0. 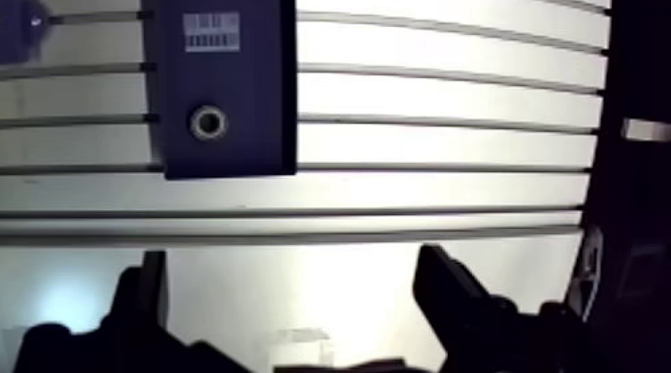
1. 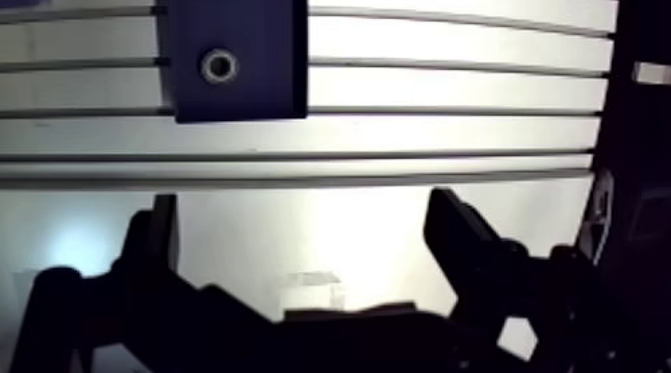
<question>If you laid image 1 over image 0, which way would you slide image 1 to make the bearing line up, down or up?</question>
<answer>Down</answer>
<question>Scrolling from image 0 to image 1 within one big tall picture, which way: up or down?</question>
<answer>Down</answer>
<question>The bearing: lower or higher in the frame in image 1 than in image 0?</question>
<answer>Higher</answer>
